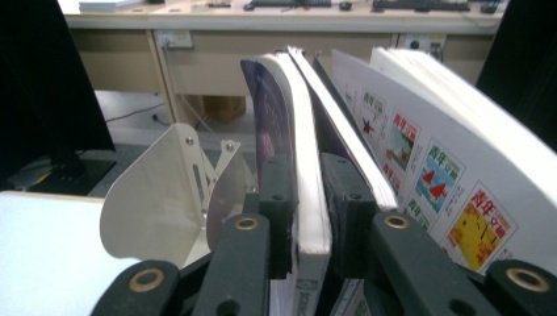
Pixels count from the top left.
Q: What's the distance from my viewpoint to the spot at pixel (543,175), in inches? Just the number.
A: 3.5
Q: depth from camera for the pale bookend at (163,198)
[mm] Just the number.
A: 305
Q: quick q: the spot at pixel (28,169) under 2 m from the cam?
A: Yes.
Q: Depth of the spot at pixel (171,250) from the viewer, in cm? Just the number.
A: 33.0
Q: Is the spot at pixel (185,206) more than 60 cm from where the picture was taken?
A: No.
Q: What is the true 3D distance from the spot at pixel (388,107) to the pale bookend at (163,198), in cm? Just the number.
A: 24.4
